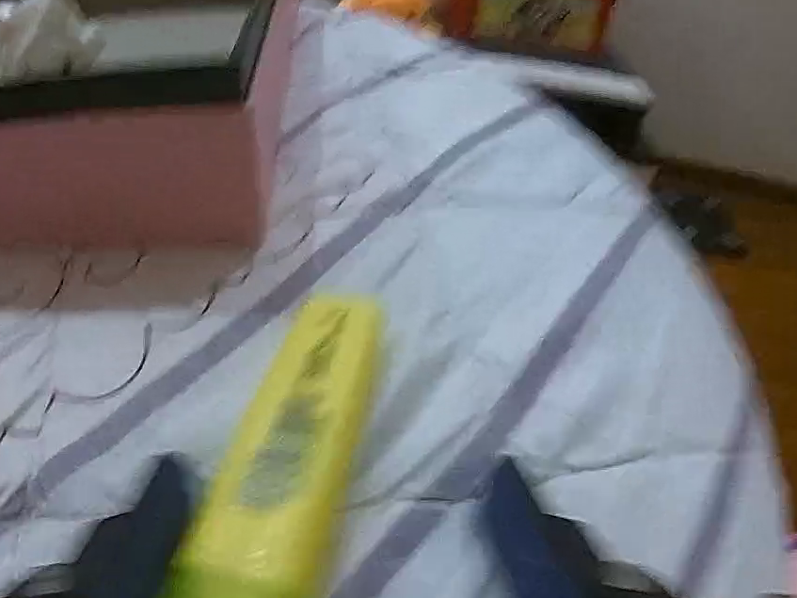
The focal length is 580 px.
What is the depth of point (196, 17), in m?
0.296
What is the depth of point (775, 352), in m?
1.065
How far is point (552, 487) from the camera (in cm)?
11.7
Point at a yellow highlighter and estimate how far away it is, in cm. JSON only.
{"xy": [243, 590], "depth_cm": 9.0}
